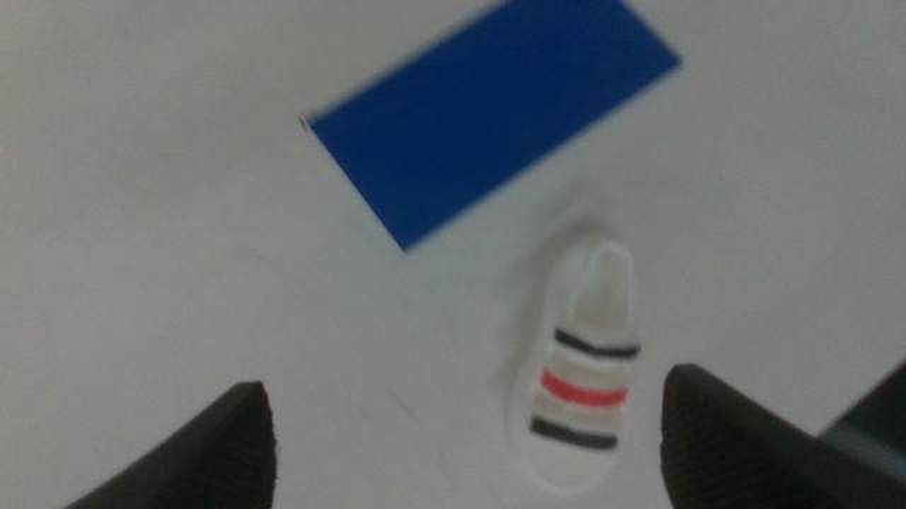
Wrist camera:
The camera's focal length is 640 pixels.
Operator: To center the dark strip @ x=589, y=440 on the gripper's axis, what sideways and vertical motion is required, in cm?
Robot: right by 5.7, down by 11.4
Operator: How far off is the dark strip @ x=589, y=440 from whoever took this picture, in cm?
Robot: 29.0
